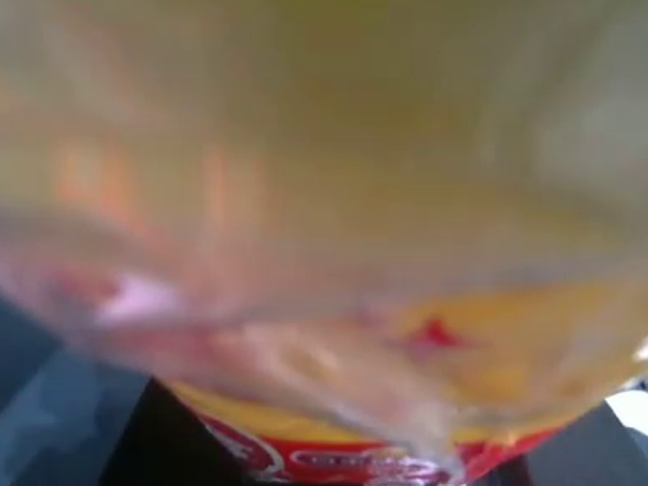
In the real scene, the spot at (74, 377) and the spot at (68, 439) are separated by 3cm, point to point.
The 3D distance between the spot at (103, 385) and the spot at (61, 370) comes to 2cm.
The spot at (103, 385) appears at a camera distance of 27cm.
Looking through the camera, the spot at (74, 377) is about 27cm away.
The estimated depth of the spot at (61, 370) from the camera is 27cm.
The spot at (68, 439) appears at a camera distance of 25cm.
